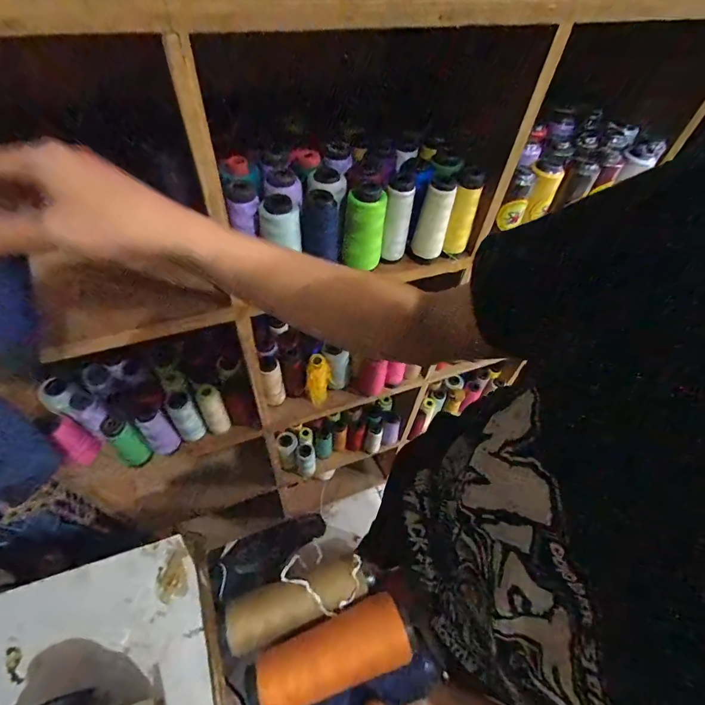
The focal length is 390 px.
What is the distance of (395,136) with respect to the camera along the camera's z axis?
51.5 cm

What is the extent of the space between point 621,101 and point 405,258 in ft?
1.262

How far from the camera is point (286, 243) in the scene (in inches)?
16.88

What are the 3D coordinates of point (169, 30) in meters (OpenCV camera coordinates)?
(-0.123, -0.216, 0.263)

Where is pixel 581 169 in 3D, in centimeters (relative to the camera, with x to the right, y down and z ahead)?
(30.8, -24.7, 52.7)

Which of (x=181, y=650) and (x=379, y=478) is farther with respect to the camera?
(x=379, y=478)

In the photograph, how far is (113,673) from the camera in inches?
18.28

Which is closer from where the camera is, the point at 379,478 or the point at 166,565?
the point at 166,565

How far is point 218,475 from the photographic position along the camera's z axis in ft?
3.374

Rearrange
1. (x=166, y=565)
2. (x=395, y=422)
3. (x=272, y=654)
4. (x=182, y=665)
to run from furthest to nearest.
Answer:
1. (x=395, y=422)
2. (x=166, y=565)
3. (x=182, y=665)
4. (x=272, y=654)

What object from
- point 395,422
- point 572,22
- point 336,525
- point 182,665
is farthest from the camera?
point 336,525

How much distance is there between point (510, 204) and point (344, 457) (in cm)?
73.9

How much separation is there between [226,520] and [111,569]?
0.684 metres

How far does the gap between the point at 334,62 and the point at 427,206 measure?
19.0cm

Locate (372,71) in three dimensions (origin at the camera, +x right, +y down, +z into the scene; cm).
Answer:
(2.2, -31.2, 43.5)

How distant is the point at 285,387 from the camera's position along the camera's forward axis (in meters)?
0.731

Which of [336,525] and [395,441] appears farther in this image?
[336,525]

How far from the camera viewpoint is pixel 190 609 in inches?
19.92

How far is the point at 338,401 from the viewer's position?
76.5cm

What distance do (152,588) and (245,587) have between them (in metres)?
0.679

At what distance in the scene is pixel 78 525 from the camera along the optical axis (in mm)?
762

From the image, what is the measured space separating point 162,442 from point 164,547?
7.28 inches

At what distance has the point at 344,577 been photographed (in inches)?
39.53
